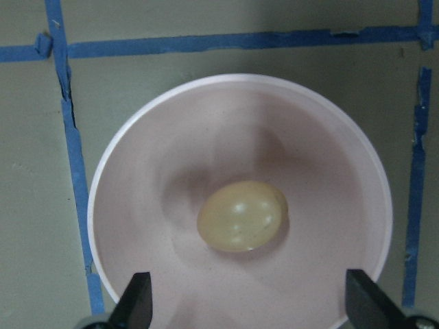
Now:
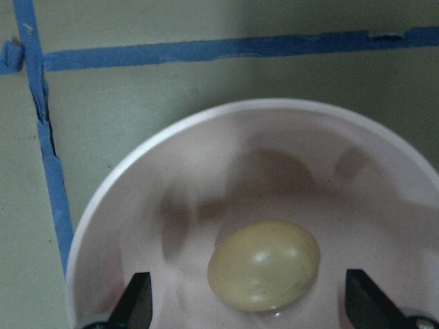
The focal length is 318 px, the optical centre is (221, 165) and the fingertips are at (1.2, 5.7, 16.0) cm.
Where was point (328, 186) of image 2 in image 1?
[296, 155]
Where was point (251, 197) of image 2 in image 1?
[235, 164]
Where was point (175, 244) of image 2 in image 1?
[172, 201]
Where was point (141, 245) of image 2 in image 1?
[144, 198]
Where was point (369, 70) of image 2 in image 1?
[331, 61]
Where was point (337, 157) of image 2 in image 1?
[301, 129]
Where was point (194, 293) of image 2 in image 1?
[187, 242]
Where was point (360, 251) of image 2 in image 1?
[321, 208]
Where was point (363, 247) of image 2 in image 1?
[323, 204]
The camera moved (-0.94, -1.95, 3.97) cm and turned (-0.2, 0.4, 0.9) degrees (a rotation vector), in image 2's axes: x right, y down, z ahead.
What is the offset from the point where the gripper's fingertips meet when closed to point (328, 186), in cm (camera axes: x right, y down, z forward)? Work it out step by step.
In image 1: (296, 155)
Lens distortion: small
With the camera's turn undone = (296, 155) rotated by (0.2, -0.4, -0.9) degrees = (293, 153)
Shift in x = 293 - 328 = -35 px
Pixels from centre = 293 - 221 = 72 px
Depth = (focal length * move right - pixels from centre * move ahead) / shift = (318 * (-0.94) - 72 * 3.97) / (-35) = (-298.92 - 285.84) / (-35) = -584.76 / (-35) = 16.7 cm
Right of the camera = (x - centre x) * depth / focal length = (328 - 221) * 16.7 / 318 = 5.6 cm
Down from the camera = (y - centre y) * depth / focal length = (186 - 165) * 16.7 / 318 = 1.1 cm
Offset = (right, down, depth) - fingertips = (5.6, 1.1, 16.7) - (1.2, 5.7, 16.0) = (4.4, -4.6, 0.7) cm
Would the fingertips close on that exact spot? no
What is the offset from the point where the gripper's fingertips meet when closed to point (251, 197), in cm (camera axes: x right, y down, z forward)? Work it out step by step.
In image 1: (235, 164)
Lens distortion: small
With the camera's turn undone = (235, 164) rotated by (0.2, -0.4, -0.9) degrees = (233, 163)
Shift in y = 163 - 197 = -34 px
Pixels from centre = 163 - 165 = -2 px
Depth = (focal length * move down - pixels from centre * move ahead) / shift = (318 * (-1.95) - (-2) * 3.97) / (-34) = (-620.1 - (-7.94)) / (-34) = -612.16 / (-34) = 18.0 cm
Right of the camera = (x - centre x) * depth / focal length = (251 - 221) * 18.0 / 318 = 1.7 cm
Down from the camera = (y - centre y) * depth / focal length = (197 - 165) * 18.0 / 318 = 1.8 cm
Offset = (right, down, depth) - fingertips = (1.7, 1.8, 18.0) - (1.2, 5.7, 16.0) = (0.5, -3.9, 2.0) cm
Would the fingertips close on that exact spot? no
